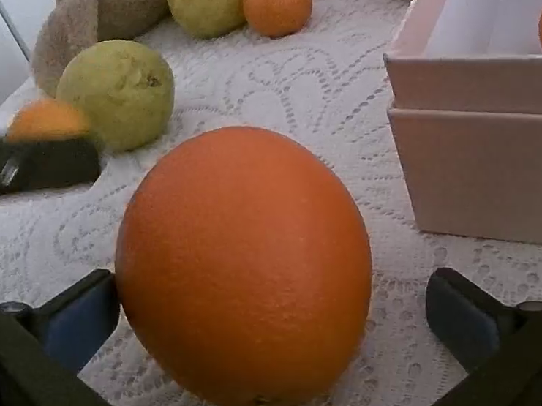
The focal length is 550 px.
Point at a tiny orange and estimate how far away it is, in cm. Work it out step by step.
Pixel: (279, 3)
Endpoints: (243, 4), (311, 4)
Span in the image = 311 - 243 = 68 px
Physical span ~ 4.1 cm
Distance = focal length * physical span / span in the image = 550 * 4.1 / 68 = 33.2 cm
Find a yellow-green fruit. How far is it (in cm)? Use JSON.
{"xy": [120, 82], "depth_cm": 25.1}
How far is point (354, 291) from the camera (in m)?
0.115
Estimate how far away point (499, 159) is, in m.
0.136
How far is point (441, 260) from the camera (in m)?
0.162
